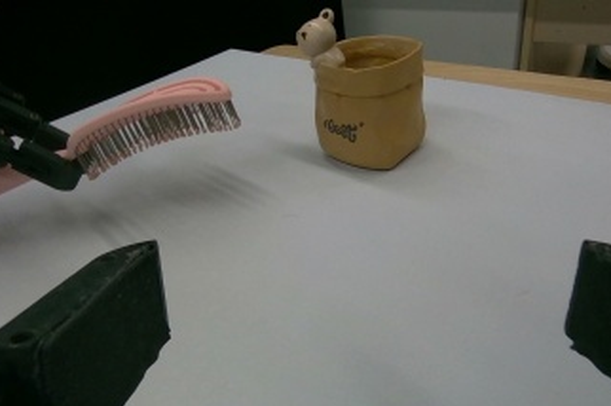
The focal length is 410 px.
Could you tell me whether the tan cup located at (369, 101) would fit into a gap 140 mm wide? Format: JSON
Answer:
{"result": true}
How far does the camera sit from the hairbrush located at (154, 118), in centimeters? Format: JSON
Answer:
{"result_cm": 27.4}
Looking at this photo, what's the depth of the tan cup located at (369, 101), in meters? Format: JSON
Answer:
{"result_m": 0.273}
